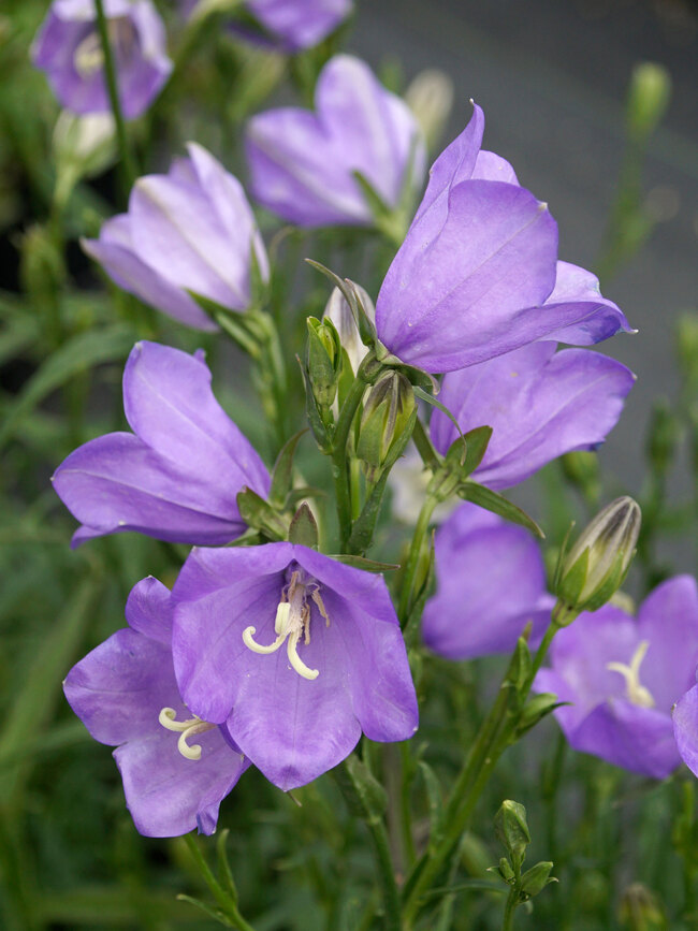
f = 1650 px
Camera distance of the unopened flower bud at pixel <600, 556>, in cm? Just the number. 25.5
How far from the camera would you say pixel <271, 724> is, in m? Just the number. 0.237
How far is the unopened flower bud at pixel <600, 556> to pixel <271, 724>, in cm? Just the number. 5.8
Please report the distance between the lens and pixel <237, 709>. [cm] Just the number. 23.8
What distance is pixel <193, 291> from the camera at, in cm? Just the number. 31.9
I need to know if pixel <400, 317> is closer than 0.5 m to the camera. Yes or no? yes
